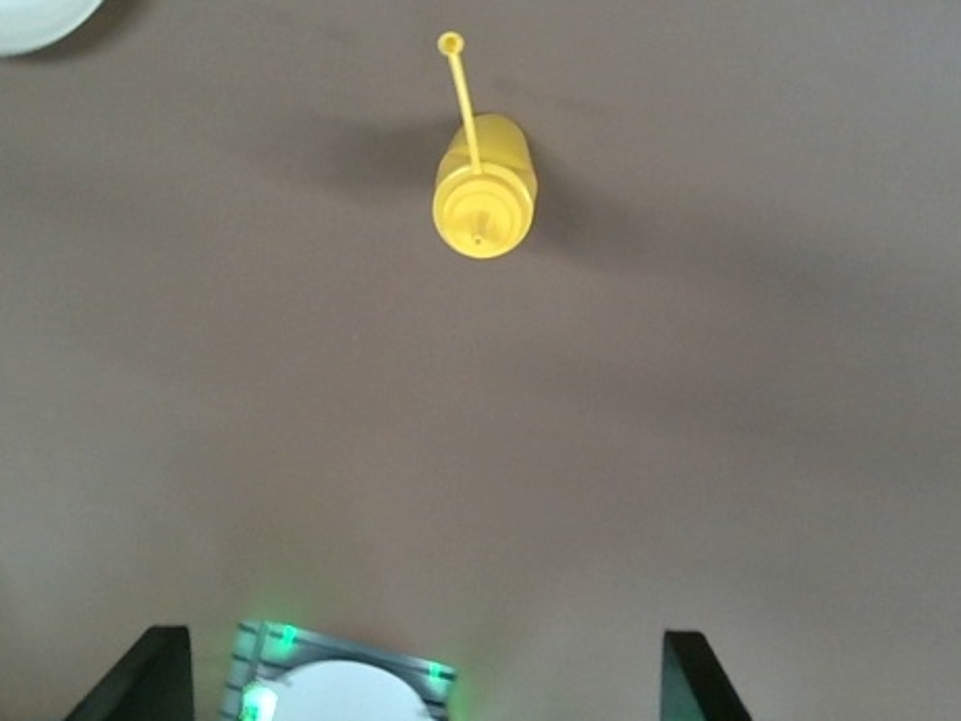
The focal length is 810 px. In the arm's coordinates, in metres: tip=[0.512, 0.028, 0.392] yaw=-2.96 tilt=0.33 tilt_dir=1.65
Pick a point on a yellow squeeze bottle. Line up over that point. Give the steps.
Yellow squeeze bottle: at (484, 206)
Spot straight below the gripper: (484, 188)
Error right in the image ≈ 0.005 m
Error up in the image ≈ 0.029 m, after correcting for the viewing angle (in raw pixels, the point is below the landing spot)
Image right, in the arm's axes = (cos(yaw), sin(yaw)) = (cos(-2.96), sin(-2.96)) = (-0.984, -0.181)
Image up, in the arm's axes = (-sin(yaw), cos(yaw)) = (0.181, -0.984)
Move = error right × image right + error up × image up = 0.005 × (-0.984, -0.181) + 0.029 × (0.181, -0.984) = (0.000, -0.029) m
New position = tip + move = (0.512, 0.028) + (0.000, -0.029) = (0.512, -0.001) m
Length of the move = √(0.000² + (-0.029)²) = 0.029 m
Already lined up (within 0.02 m)? 0.029 ≥ 0.02, so no
